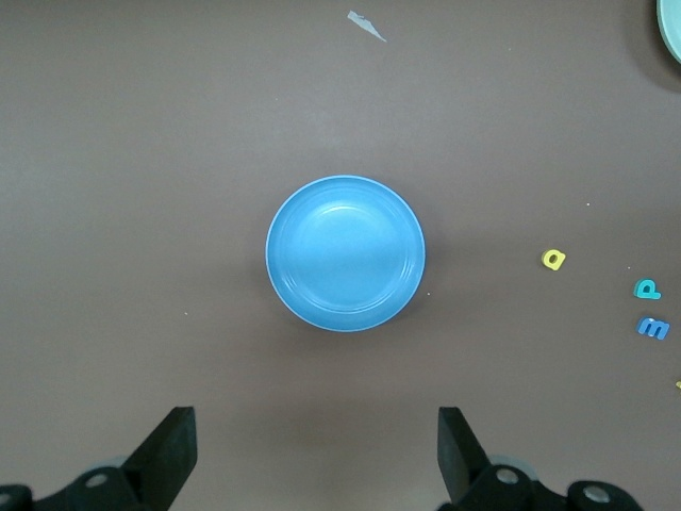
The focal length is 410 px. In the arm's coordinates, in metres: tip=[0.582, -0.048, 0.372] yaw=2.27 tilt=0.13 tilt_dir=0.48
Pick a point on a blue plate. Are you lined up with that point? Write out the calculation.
Blue plate: at (346, 247)
Where the gripper would land: (344, 245)
Gap right in the picture ≈ 0.003 m
Gap up in the picture ≈ -0.003 m
Picture right, in the arm's axes = (cos(yaw), sin(yaw)) = (cos(2.27), sin(2.27)) = (-0.644, 0.765)
Picture up, in the arm's axes = (-sin(yaw), cos(yaw)) = (-0.765, -0.644)
Move = gap right × picture right + gap up × picture up = 0.003 × (-0.644, 0.765) + (-0.003) × (-0.765, -0.644) = (0.000, 0.004) m
New position = tip + move = (0.582, -0.048) + (0.000, 0.004) = (0.582, -0.044) m
Distance to move = √(0.000² + 0.004²) = 0.004 m
Lined up (within 0.02 m)? 0.004 < 0.02, so yes
